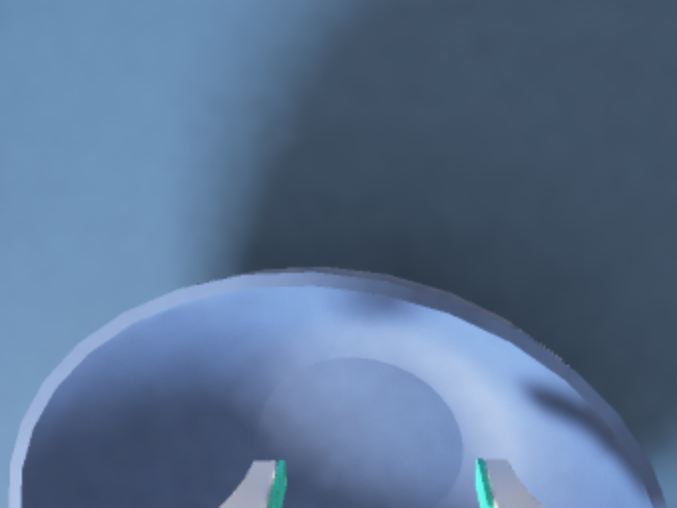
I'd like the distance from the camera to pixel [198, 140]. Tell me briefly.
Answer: Around 17.4 centimeters.
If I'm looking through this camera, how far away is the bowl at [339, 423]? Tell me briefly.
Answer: I'd say 19.5 centimeters.
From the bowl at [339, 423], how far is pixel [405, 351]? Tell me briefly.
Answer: Just about 3.5 centimeters.
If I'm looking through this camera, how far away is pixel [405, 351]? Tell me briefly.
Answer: Around 18.0 centimeters.
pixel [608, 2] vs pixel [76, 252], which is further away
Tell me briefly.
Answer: Pixel [76, 252] is deeper.
